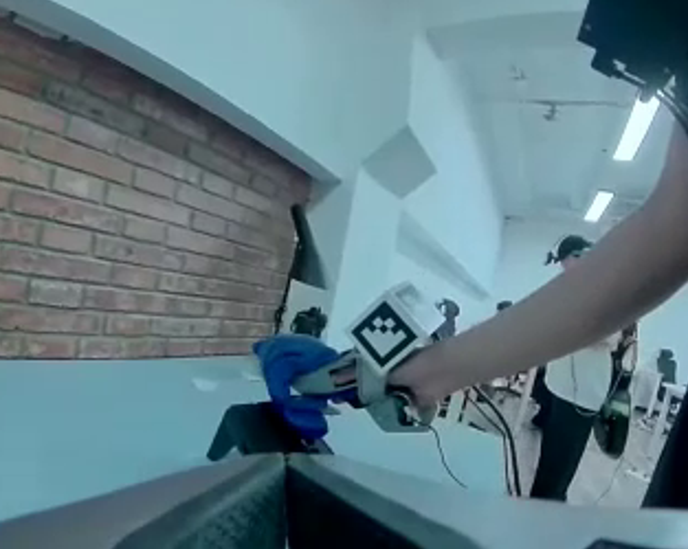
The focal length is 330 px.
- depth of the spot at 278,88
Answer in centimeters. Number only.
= 83.7
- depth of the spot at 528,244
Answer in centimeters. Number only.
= 454.0
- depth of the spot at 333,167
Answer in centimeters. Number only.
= 109.9
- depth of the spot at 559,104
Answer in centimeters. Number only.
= 264.4
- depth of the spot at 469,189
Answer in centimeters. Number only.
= 284.9
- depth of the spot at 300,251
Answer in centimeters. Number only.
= 97.5
